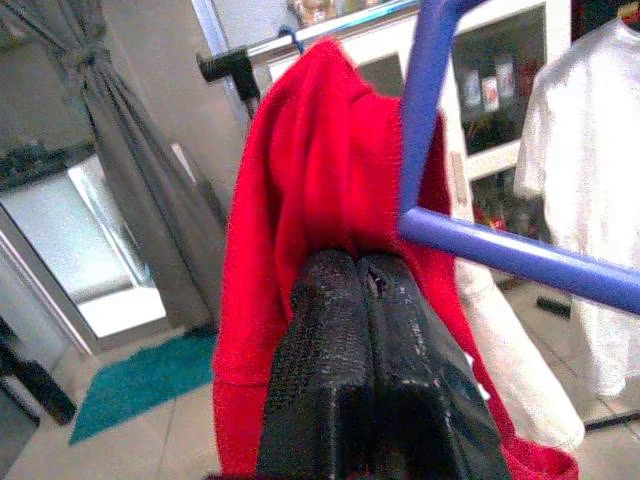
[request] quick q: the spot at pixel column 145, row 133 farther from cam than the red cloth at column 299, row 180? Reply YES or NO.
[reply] YES
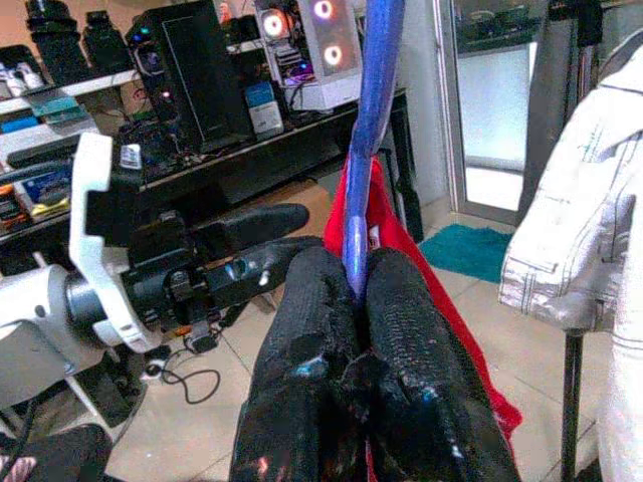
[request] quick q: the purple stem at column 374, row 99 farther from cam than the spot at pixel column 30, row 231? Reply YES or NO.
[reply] NO
